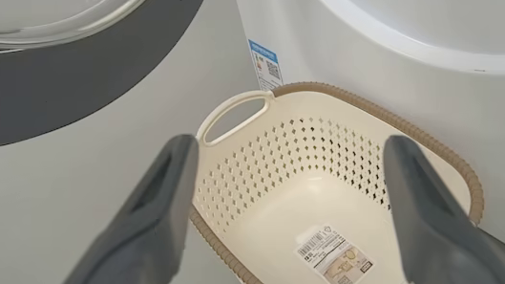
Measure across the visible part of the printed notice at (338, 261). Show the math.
Actual size ≈ 7.3 cm
Endpoints: (310, 236), (359, 280)
Apparent size = √((359 - 310)² + (280 - 236)²) = 66 px
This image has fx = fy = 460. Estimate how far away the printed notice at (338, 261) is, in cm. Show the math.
Depth = focal length × actual size / apparent size = 460 × 7.3 / 66 = 50.9 cm
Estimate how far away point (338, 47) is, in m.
0.515
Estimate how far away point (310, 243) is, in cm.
53.5
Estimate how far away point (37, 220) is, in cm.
64.2
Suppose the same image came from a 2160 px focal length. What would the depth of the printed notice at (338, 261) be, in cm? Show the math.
Depth = focal length × actual size / apparent size = 2160 × 7.3 / 66 = 238.9 cm
